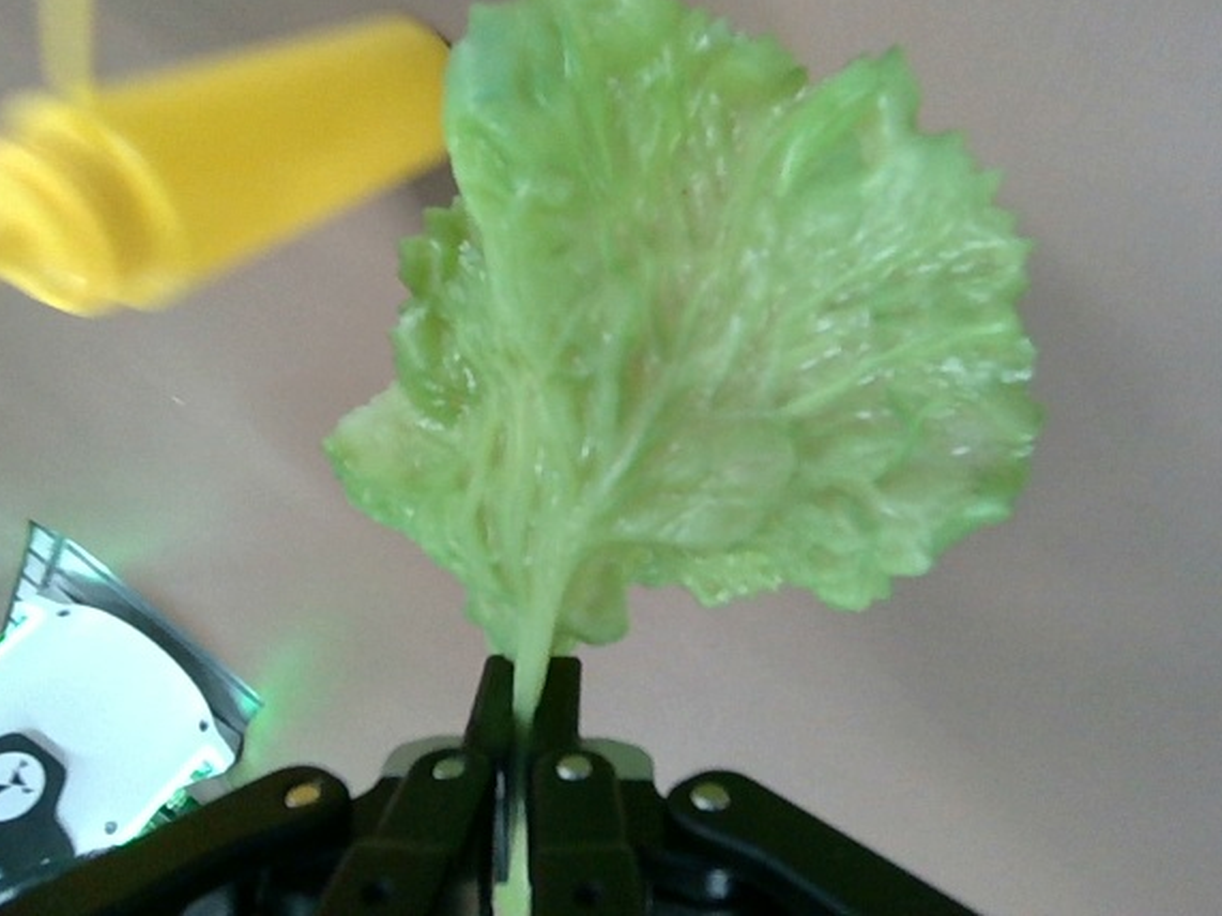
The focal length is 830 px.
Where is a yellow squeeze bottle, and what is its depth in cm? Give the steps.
Pixel: (108, 197)
Edge pixels: (153, 76), (198, 283)
Span in the image = sqrt((198 - 153)**2 + (283 - 76)**2) = 212 px
True span ~ 4.6 cm
Depth = focal length * true span / span in the image = 830 * 4.6 / 212 = 18.0 cm
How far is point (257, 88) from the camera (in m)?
0.199
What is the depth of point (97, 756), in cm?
51.0
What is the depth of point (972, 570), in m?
0.297
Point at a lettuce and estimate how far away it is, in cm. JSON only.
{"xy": [718, 354], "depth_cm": 12.5}
